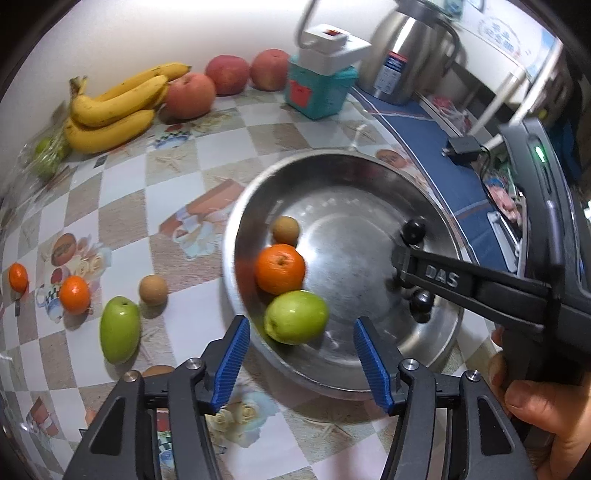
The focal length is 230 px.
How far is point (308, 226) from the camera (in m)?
0.216
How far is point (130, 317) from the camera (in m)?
0.133
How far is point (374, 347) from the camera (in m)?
0.086
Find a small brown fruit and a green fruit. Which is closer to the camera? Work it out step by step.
Small brown fruit: pixel (286, 229), depth: about 18.8 cm
Green fruit: pixel (296, 317), depth: about 14.5 cm
Depths: 14.5 < 18.8
Answer: green fruit
